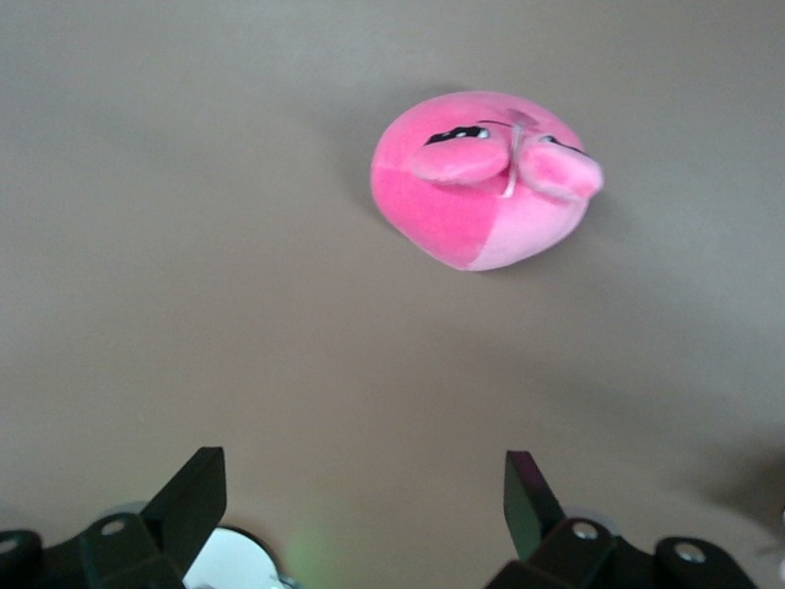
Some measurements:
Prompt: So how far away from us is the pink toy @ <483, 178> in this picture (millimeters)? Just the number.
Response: 284

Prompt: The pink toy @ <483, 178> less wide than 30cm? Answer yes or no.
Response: yes

